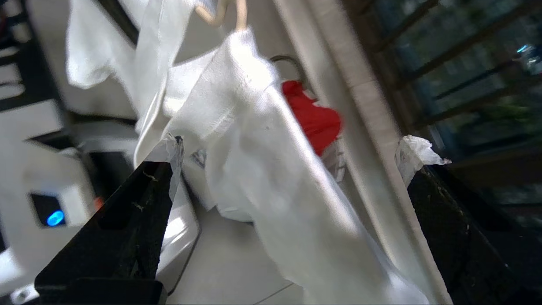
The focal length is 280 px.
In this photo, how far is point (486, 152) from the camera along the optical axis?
71.9 cm

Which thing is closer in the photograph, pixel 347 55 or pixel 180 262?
pixel 180 262

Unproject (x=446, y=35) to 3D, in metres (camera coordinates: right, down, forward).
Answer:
(0.433, -0.289, 0.707)

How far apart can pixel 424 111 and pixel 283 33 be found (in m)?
0.620

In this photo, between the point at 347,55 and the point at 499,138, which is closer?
the point at 499,138

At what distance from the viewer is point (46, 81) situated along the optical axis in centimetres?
47.7

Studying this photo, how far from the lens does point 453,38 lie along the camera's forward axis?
0.692 meters

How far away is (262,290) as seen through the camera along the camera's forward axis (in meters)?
0.938

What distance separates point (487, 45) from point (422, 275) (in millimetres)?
676

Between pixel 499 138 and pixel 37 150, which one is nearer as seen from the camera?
pixel 37 150

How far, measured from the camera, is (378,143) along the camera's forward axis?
85.9 cm

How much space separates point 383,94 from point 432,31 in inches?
8.35

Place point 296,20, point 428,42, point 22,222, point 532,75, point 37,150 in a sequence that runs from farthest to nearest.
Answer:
point 296,20
point 428,42
point 532,75
point 37,150
point 22,222

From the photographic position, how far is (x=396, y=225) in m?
0.939

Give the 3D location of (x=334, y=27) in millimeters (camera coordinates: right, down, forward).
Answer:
(201, -396, 914)

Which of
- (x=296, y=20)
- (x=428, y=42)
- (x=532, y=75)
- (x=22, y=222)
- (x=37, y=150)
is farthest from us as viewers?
(x=296, y=20)

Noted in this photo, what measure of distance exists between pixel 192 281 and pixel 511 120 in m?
0.899

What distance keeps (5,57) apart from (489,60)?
37.26 inches

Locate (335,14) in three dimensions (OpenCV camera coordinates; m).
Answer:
(0.207, -0.444, 0.926)

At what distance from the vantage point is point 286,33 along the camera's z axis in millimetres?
1141

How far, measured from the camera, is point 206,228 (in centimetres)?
86.7

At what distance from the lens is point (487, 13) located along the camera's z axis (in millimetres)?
611

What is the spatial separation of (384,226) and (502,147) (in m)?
0.444
